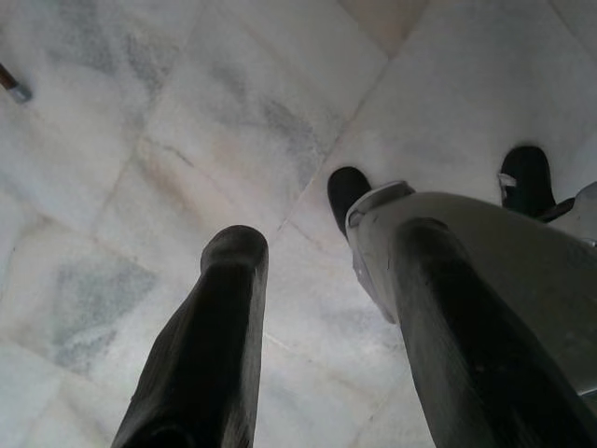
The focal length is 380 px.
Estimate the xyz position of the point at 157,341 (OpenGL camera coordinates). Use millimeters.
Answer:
(-26, -21, -68)

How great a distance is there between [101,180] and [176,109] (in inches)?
6.60

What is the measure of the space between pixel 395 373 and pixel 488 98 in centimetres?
45.4

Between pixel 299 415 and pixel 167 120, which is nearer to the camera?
pixel 167 120

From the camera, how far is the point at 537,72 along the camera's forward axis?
543 mm

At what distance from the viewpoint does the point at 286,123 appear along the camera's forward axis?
0.571 metres

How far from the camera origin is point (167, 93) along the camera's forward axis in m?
0.573

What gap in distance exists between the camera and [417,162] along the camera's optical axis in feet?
1.873

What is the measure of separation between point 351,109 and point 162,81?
28.6 centimetres

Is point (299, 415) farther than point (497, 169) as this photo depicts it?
Yes

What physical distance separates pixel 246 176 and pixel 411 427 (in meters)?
0.501

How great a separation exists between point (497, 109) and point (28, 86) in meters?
0.709

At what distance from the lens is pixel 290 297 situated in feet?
2.023

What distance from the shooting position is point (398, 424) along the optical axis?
2.106ft

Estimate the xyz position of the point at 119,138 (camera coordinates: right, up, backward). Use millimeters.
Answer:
(-281, 133, -588)

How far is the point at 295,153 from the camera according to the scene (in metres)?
0.578

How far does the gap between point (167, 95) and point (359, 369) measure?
0.531m

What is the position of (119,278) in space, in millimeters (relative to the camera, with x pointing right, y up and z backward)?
(-300, -91, -627)

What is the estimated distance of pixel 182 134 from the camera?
1.910ft

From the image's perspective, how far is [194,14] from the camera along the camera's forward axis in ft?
1.812

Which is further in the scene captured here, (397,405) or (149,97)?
(397,405)
